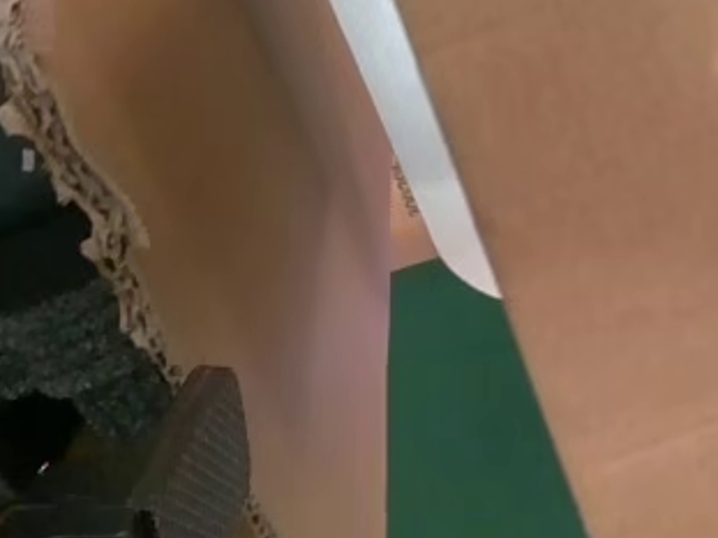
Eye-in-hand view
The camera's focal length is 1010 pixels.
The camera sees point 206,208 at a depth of 26.7 centimeters.
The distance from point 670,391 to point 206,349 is 11.3 centimeters.
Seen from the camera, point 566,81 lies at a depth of 15.2 centimeters.
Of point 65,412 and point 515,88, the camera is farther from point 65,412.
